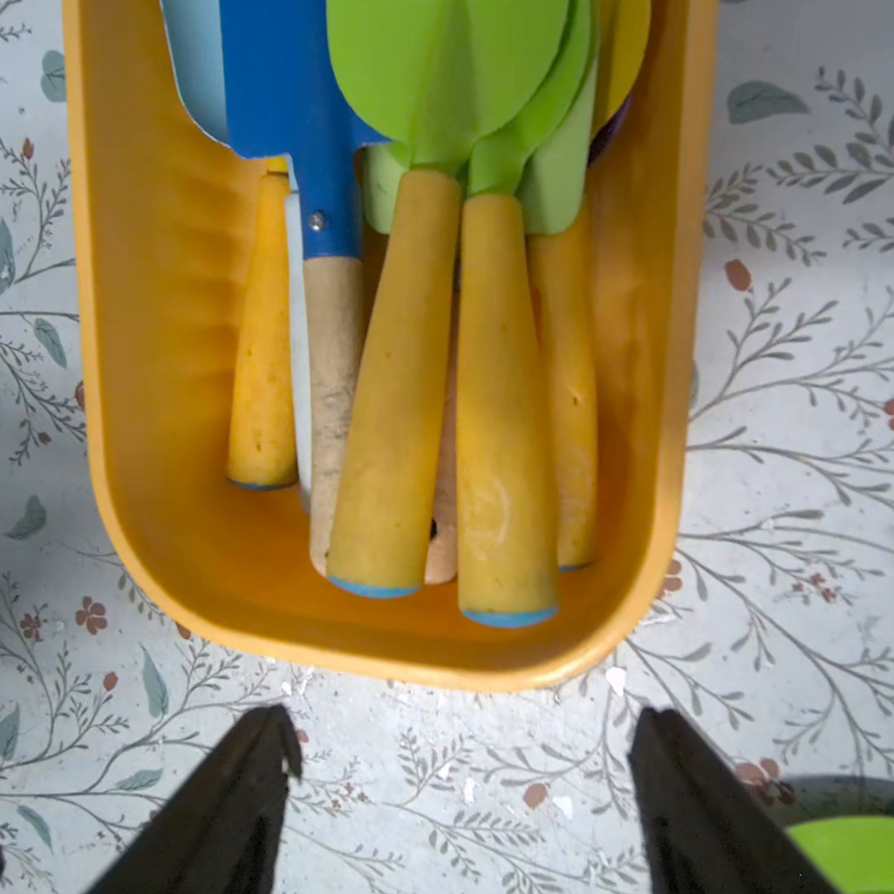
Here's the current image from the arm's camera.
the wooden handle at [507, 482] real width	2.2 centimeters
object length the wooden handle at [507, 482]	10.3 centimeters
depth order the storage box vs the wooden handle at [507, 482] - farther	the storage box
